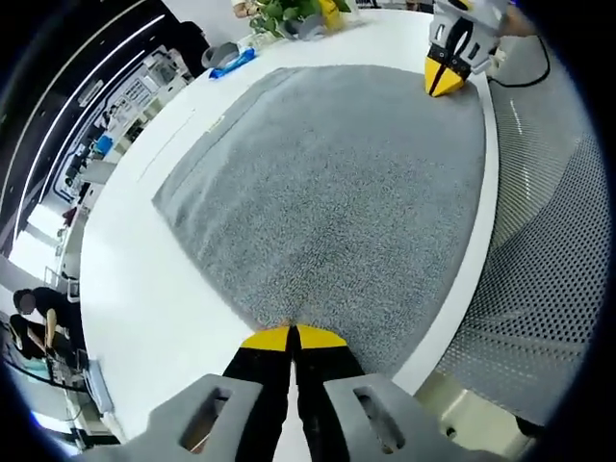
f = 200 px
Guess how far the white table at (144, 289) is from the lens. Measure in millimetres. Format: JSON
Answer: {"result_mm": 192}
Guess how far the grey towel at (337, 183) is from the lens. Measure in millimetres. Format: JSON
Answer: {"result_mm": 152}
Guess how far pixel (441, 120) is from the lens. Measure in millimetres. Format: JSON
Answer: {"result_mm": 143}
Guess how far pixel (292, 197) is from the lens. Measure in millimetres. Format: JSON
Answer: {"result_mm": 161}
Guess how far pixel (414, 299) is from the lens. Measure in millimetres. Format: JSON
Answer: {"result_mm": 102}
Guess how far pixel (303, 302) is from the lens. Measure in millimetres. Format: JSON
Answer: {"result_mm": 125}
